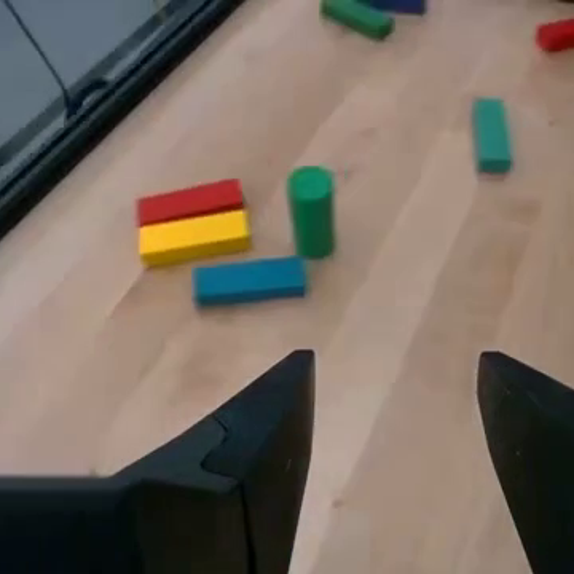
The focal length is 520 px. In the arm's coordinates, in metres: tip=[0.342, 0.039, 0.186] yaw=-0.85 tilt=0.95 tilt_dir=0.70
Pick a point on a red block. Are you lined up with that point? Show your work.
Red block: at (211, 198)
Spot straight below the gripper: (359, 537)
Offset right in the image ≈ -0.106 m
Offset up in the image ≈ 0.219 m
Image right, in the arm's axes = (cos(yaw), sin(yaw)) = (cos(-0.85), sin(-0.85)) = (0.660, -0.751)
Image up, in the arm's axes = (-sin(yaw), cos(yaw)) = (0.751, 0.660)
Move = offset right × image right + offset up × image up = -0.106 × (0.660, -0.751) + 0.219 × (0.751, 0.660) = (0.095, 0.224) m
Target = tip + move = (0.342, 0.039) + (0.095, 0.224) = (0.437, 0.263) m
Distance to move = √(0.095² + 0.224²) = 0.243 m
Lined up (within 0.02 m)? 0.243 ≥ 0.02, so no
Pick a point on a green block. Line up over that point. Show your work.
Green block: at (488, 110)
Spot straight below the gripper: (359, 537)
Offset right in the image ≈ 0.108 m
Offset up in the image ≈ 0.317 m
Image right, in the arm's axes = (cos(yaw), sin(yaw)) = (cos(-0.85), sin(-0.85)) = (0.660, -0.751)
Image up, in the arm's axes = (-sin(yaw), cos(yaw)) = (0.751, 0.660)
Move = offset right × image right + offset up × image up = 0.108 × (0.660, -0.751) + 0.317 × (0.751, 0.660) = (0.309, 0.128) m
Target = tip + move = (0.342, 0.039) + (0.309, 0.128) = (0.651, 0.167) m
Distance to move = √(0.309² + 0.128²) = 0.334 m
Already lined up (within 0.02 m)? 0.334 ≥ 0.02, so no
